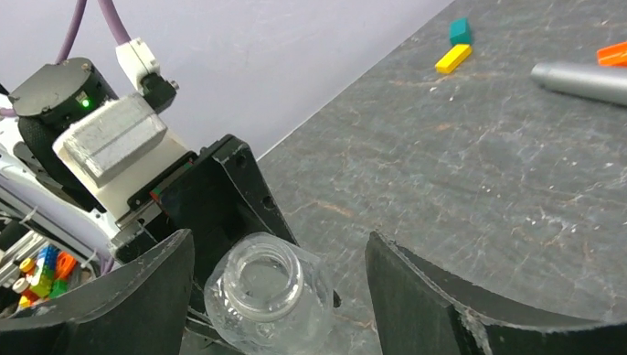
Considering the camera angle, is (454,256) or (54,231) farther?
(54,231)

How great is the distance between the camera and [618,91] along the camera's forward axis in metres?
0.397

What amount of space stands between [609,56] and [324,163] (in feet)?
1.182

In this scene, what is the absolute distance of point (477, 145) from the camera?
47.6 centimetres

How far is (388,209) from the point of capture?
0.477 m

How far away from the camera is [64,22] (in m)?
0.605

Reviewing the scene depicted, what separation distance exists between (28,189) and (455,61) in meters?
0.757

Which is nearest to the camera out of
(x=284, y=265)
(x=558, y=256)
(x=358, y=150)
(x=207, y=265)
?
(x=284, y=265)

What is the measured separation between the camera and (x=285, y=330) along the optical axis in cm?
16.0

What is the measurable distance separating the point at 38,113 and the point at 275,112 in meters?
0.600

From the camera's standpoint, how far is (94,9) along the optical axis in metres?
0.609

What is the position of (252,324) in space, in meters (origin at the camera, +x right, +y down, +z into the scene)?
(-0.025, 0.059, 0.156)

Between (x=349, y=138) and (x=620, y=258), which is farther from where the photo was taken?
(x=349, y=138)

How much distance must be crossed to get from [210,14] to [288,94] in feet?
0.688

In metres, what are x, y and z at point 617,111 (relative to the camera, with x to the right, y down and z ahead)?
(0.296, -0.064, 0.409)

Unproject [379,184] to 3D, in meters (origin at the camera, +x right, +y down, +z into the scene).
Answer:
(0.084, 0.009, 0.518)

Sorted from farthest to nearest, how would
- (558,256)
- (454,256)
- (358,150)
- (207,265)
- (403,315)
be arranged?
1. (358,150)
2. (454,256)
3. (558,256)
4. (207,265)
5. (403,315)

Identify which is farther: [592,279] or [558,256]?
[558,256]

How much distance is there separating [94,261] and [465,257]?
71.9 centimetres

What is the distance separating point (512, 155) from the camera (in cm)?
43.7

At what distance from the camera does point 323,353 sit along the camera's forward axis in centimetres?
38.8

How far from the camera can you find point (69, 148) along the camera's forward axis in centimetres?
16.8

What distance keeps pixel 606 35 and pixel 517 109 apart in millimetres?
133
